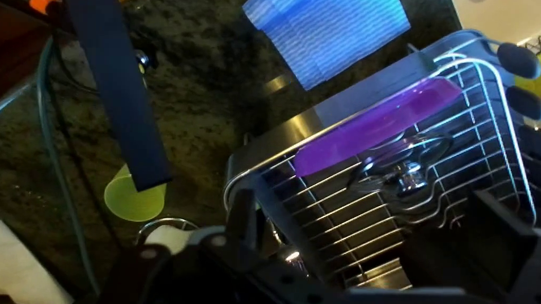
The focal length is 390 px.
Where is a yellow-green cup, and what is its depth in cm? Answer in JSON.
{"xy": [135, 205], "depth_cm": 53.2}
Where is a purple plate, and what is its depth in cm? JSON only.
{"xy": [420, 100], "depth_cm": 32.6}
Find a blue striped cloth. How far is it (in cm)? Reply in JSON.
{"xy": [327, 14], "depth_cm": 48.1}
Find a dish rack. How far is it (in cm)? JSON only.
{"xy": [346, 227], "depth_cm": 61.9}
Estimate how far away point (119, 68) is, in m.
0.269
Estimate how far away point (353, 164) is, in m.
0.559
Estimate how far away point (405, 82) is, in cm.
42.4
